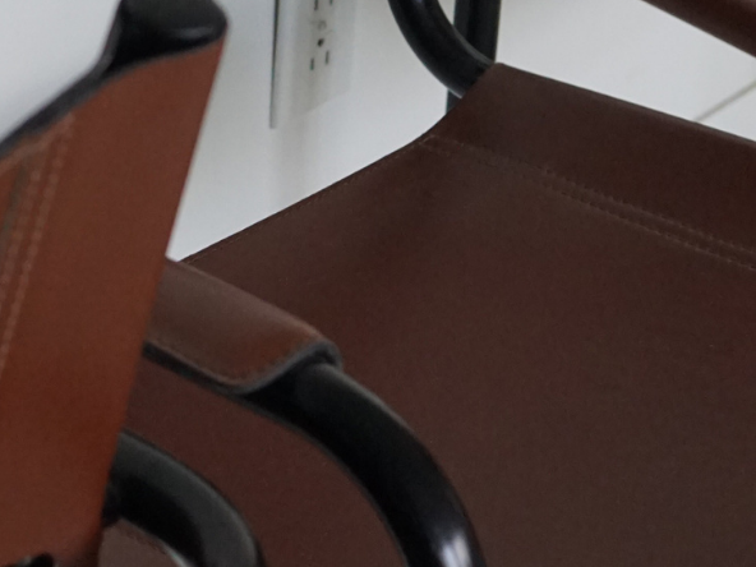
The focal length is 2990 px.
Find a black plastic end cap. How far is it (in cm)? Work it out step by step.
Location: (164, 22)
Edge pixels: (114, 40), (219, 5)
Size in pixels = sqrt((219 - 114)^2 + (40 - 5)^2) = 111 px
Actual size ≈ 3.0 cm
Distance = focal length * actual size / size in pixels = 2990 * 3.0 / 111 = 80.8 cm
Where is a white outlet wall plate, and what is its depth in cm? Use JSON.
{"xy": [313, 22], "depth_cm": 164.4}
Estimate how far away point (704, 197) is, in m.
1.293
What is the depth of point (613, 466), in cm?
114.8
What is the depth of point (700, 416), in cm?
117.1
